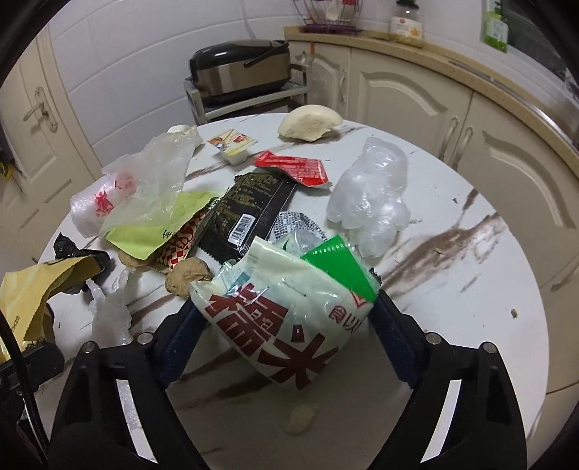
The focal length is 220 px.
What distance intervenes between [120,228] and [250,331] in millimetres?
124

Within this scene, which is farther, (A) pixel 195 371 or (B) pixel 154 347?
(A) pixel 195 371

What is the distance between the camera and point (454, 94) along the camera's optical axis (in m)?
0.329

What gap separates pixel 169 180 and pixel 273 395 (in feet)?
0.457

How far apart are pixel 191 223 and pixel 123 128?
95.7 centimetres

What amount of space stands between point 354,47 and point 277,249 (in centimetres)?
74.9

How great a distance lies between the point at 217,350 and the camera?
107 mm

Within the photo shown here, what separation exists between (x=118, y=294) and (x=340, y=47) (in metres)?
0.842

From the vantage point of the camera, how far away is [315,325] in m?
0.079

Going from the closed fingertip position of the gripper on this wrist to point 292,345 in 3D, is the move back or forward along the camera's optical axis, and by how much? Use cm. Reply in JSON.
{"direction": "back", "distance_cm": 5.1}

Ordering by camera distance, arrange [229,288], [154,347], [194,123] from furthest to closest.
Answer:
[194,123] > [229,288] > [154,347]

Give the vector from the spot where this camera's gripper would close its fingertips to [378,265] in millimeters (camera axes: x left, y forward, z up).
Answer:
(-56, 2, 16)

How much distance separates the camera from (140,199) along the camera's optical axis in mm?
127

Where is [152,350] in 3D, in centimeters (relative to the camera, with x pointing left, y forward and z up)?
(4.8, 6.1, -4.2)

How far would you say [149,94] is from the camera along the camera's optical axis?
2.187 ft

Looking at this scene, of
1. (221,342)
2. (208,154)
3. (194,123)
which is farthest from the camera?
(194,123)

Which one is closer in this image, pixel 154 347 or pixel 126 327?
pixel 154 347

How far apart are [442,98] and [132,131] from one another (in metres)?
1.118

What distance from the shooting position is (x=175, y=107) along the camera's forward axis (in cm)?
77.2

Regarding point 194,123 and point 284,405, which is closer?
point 284,405

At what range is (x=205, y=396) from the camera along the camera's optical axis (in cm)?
9.1

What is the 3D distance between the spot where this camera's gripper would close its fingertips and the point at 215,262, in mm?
53

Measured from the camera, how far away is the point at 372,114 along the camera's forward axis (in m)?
0.614

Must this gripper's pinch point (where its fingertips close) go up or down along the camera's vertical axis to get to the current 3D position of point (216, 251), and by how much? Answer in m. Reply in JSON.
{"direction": "up", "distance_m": 0.025}

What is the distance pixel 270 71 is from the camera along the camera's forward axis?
1.973ft

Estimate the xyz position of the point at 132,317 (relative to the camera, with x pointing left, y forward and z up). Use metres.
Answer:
(0.106, 0.119, -0.058)

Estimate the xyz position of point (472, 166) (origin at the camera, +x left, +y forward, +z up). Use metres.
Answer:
(-0.440, 0.382, 0.159)
